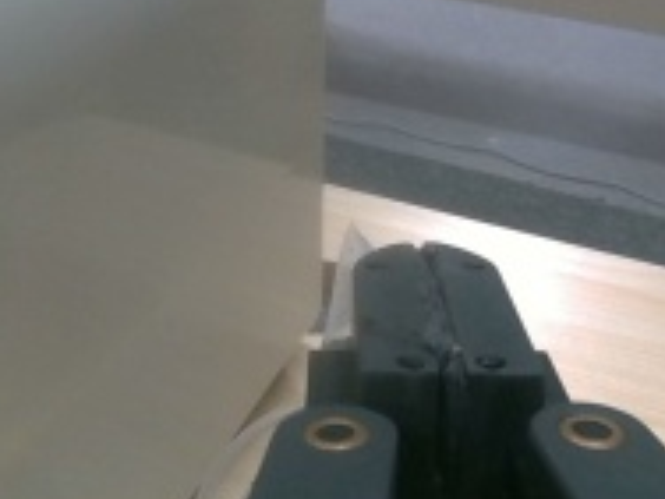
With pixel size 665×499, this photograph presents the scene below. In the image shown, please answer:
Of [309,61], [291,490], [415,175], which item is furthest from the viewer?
[415,175]

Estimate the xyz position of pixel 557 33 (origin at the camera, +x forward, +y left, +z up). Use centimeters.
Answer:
(210.3, -61.8, 59.3)

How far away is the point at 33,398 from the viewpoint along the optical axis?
14.9cm

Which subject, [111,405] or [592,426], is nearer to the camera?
[592,426]

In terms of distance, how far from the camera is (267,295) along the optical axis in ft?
0.808

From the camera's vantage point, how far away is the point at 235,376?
0.243m

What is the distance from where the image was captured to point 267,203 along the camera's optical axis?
0.740ft

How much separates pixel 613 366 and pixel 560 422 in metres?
0.258

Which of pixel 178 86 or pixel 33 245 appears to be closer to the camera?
pixel 33 245

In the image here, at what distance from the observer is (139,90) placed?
154mm

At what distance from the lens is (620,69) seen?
6.349ft

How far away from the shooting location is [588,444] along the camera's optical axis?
0.071 metres

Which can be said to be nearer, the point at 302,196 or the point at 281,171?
the point at 281,171

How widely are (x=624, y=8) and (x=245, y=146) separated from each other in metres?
1.320

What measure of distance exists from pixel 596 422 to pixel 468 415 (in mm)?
13

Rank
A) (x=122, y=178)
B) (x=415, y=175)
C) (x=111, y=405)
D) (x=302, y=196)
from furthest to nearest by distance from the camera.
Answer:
1. (x=415, y=175)
2. (x=302, y=196)
3. (x=111, y=405)
4. (x=122, y=178)

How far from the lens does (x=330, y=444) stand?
0.234ft

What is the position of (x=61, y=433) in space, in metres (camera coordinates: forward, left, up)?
(0.162, 0.057, -0.039)

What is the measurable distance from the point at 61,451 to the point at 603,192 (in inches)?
58.29

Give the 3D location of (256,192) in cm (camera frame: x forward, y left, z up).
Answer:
(21.8, 2.1, 1.6)

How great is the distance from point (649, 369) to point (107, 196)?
242mm

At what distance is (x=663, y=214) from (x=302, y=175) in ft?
4.513

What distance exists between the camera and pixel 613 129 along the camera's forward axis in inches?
67.12
